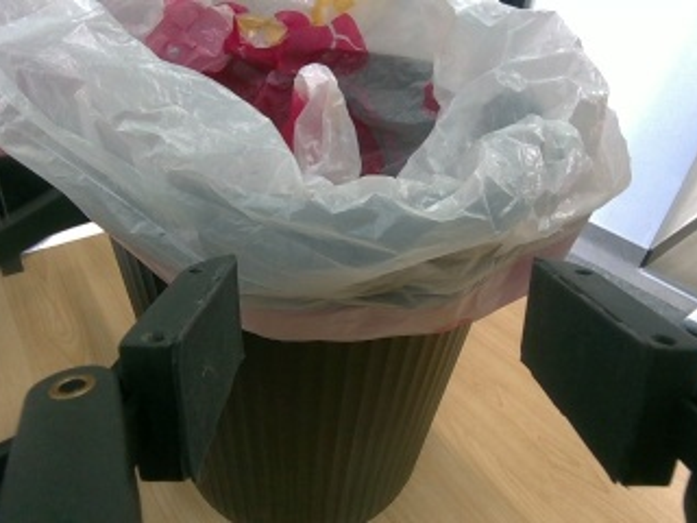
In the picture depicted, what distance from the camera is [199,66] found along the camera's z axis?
0.28 m

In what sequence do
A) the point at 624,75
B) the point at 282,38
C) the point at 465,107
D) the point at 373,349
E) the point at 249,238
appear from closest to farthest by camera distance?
1. the point at 249,238
2. the point at 373,349
3. the point at 465,107
4. the point at 282,38
5. the point at 624,75

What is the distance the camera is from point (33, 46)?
148 mm

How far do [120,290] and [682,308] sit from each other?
5.564ft

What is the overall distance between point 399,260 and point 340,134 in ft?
0.49

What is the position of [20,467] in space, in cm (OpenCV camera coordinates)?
(-3.6, 2.3, 5.1)

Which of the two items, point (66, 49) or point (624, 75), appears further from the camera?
point (624, 75)

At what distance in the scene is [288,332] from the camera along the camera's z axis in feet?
0.60

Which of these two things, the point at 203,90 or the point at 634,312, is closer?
the point at 634,312

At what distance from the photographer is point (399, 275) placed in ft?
0.54

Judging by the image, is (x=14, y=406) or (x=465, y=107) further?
(x=14, y=406)

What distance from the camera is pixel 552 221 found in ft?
0.58

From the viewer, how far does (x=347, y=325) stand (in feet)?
0.61

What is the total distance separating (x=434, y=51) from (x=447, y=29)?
4.3 cm

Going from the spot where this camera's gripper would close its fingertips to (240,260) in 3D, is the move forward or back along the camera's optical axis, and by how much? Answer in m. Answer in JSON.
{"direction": "forward", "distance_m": 0.034}

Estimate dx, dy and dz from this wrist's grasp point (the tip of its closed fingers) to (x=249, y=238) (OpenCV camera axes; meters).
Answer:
(-0.037, -0.013, 0.030)

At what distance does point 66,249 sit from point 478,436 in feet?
1.69

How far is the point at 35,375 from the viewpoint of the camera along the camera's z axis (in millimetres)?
414

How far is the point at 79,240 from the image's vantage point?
59.3 cm

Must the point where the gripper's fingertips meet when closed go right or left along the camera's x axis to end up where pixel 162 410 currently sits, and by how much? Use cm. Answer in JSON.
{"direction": "left", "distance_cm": 3.4}

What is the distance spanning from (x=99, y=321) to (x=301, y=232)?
42.2 cm

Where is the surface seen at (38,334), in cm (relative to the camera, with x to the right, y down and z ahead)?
(-30.4, 7.1, 45.5)

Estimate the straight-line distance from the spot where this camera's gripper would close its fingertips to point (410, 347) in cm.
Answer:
11.4

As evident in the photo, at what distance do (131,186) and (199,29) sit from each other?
0.16m

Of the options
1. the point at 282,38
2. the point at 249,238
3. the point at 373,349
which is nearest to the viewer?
the point at 249,238

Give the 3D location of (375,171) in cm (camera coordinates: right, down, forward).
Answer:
(2.1, -6.9, 36.4)

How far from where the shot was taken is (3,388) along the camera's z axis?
0.40 metres
